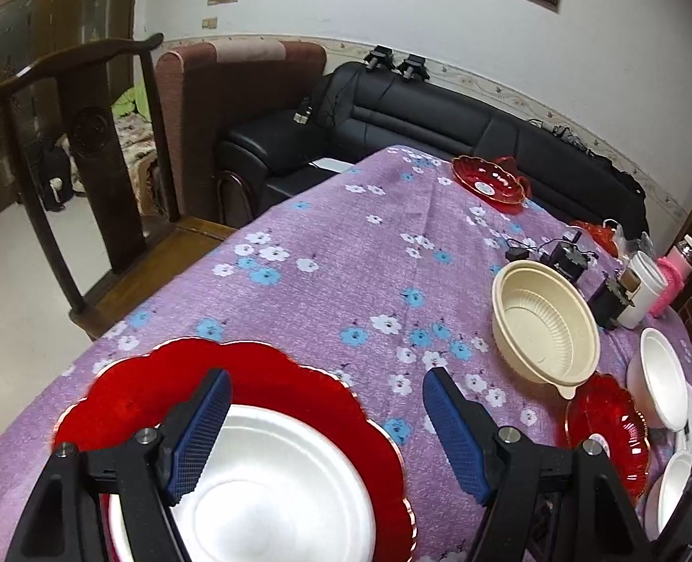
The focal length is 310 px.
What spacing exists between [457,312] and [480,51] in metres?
1.591

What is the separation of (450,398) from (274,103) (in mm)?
1576

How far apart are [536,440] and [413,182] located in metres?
0.437

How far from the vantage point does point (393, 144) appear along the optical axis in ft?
4.431

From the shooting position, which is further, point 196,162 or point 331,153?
point 331,153

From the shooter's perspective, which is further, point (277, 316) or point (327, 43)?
point (327, 43)

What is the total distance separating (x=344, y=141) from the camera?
55.69 inches

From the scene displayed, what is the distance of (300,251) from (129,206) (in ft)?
1.666

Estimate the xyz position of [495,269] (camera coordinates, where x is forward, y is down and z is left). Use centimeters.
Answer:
(38.3, -1.6, -20.0)

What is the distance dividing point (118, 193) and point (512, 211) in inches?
31.36

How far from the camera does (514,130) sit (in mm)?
1180

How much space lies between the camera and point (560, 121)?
118.1 cm

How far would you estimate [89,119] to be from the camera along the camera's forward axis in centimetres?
38.7

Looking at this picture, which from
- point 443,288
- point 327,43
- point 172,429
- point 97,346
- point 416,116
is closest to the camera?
point 172,429

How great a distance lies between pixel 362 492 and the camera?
13.2 cm

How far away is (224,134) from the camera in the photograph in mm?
1169

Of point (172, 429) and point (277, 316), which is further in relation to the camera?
point (277, 316)

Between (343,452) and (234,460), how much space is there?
0.211ft

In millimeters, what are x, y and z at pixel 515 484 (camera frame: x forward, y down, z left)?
(55, 48, -42)

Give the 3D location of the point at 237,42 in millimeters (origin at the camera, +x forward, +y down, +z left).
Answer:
(955, -998, 430)

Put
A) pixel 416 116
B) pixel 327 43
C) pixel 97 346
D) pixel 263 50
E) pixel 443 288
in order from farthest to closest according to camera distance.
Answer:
1. pixel 327 43
2. pixel 416 116
3. pixel 263 50
4. pixel 443 288
5. pixel 97 346

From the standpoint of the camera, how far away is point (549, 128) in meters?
1.210

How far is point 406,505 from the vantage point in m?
0.131
